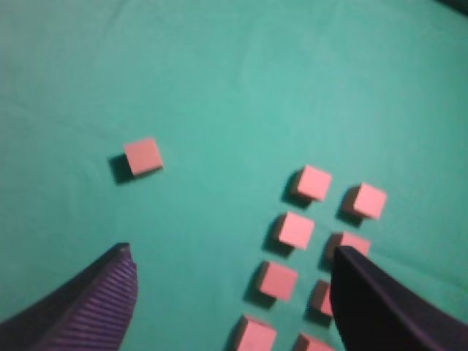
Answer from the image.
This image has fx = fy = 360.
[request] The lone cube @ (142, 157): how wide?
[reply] 3.1 centimetres.
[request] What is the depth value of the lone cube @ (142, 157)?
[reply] 34.6 centimetres.
